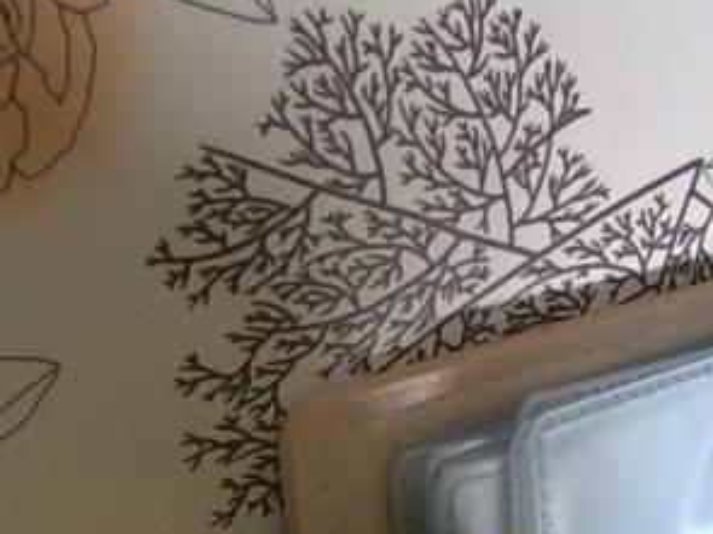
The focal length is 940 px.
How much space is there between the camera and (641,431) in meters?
0.100

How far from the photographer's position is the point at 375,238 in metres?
0.089

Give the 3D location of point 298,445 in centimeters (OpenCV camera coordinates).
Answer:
(-0.5, 1.7, 9.0)

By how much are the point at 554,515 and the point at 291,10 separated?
0.058m

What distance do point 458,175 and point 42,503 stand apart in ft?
0.158

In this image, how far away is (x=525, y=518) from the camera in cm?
9.8

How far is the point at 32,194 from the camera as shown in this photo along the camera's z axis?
7.4cm

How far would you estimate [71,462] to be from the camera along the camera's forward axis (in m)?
0.081

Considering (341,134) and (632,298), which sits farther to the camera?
(632,298)

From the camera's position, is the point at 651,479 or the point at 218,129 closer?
the point at 218,129

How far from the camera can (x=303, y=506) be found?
91 mm

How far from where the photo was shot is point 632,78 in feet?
0.320

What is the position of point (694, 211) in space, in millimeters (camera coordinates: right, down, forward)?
(38, -6, 106)

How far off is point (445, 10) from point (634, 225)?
3.4 centimetres

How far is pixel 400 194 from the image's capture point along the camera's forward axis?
8.9 cm

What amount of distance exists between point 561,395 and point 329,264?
0.029 m

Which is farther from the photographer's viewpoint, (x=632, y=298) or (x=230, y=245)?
(x=632, y=298)

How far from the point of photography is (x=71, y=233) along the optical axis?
76 mm

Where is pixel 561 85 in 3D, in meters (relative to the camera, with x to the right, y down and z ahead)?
(0.021, -0.018, 0.094)

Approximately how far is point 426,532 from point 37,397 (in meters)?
0.041
